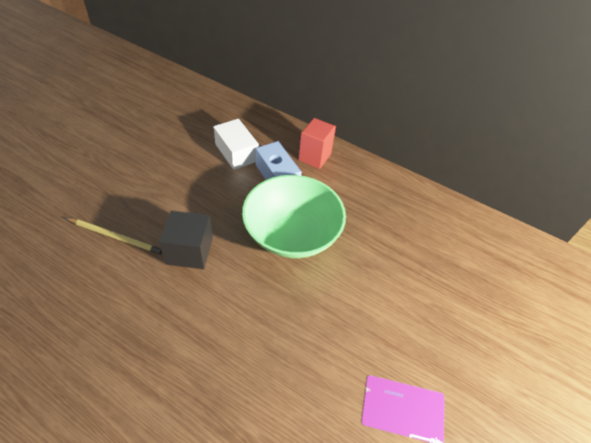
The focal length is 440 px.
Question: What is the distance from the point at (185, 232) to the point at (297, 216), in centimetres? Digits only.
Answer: 16.6

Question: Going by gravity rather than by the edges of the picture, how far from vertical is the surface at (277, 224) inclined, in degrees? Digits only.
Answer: 88

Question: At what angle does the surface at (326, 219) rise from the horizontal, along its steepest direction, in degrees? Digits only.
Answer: 48

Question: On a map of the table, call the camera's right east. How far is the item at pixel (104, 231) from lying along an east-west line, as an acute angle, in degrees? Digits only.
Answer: 20

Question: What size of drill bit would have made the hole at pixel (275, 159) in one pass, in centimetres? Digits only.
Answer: 1.9

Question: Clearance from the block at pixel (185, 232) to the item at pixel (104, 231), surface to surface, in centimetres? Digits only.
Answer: 0.8

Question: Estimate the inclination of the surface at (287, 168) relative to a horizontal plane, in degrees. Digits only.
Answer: 0

